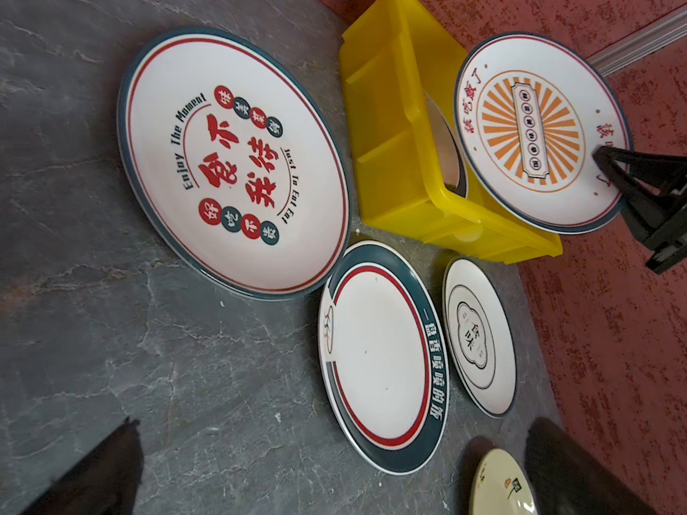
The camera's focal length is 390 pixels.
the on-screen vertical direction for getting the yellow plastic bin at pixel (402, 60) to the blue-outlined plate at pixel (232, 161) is down
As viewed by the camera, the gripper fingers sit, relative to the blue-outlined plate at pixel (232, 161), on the right.
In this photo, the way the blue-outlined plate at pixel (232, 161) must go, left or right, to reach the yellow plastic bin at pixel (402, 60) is right.
